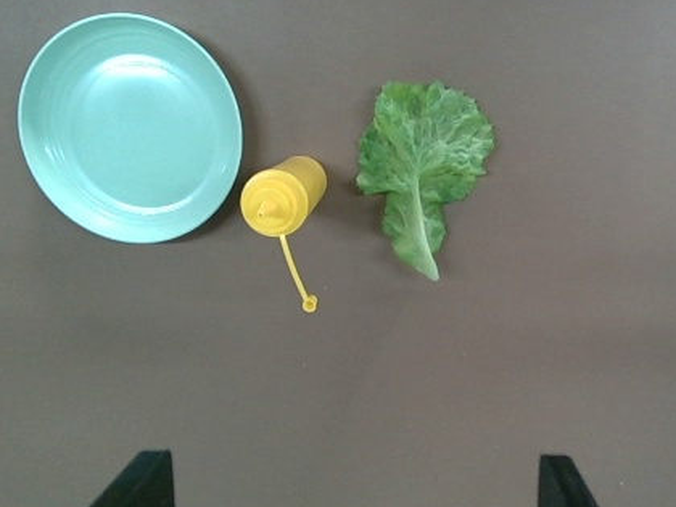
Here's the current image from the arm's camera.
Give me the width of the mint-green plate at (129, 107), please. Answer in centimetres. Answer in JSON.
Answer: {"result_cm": 19.5}
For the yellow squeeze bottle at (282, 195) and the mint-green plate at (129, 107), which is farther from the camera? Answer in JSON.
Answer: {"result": "mint-green plate"}
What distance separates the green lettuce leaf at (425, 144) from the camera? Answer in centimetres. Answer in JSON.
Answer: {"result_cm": 54.8}
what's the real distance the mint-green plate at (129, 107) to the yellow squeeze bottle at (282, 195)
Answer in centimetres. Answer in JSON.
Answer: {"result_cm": 22.9}
